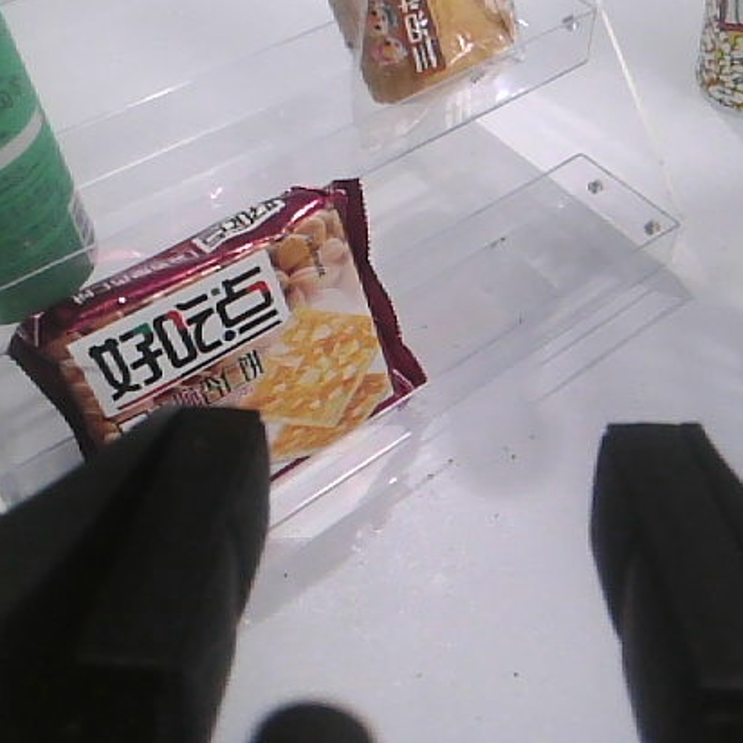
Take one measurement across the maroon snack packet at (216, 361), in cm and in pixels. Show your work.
True size ≈ 13.7 cm
Edge pixels: (74, 432), (380, 281)
Apparent size = √((380 − 74)² + (432 − 281)²) = 341 px
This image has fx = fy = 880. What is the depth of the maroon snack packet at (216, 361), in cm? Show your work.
Distance = focal length × true size ÷ apparent size = 880 × 13.7 ÷ 341 = 35.4 cm
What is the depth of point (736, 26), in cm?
55.4
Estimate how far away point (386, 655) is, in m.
0.36
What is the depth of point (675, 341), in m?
0.47
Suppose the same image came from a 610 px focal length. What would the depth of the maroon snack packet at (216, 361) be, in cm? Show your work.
Distance = focal length × true size ÷ apparent size = 610 × 13.7 ÷ 341 = 24.5 cm
